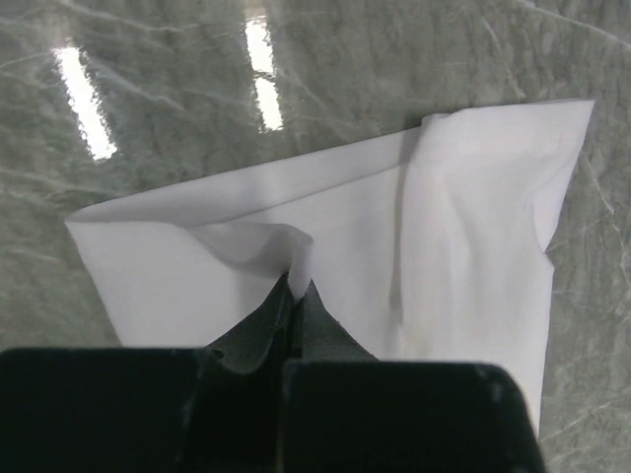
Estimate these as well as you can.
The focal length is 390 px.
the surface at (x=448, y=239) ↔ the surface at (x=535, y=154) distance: 60 mm.
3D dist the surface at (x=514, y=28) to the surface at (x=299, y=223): 140 mm.
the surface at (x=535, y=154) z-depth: 192 mm.
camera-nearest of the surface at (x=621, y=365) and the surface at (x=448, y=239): The surface at (x=448, y=239).
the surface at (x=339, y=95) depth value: 176 mm.
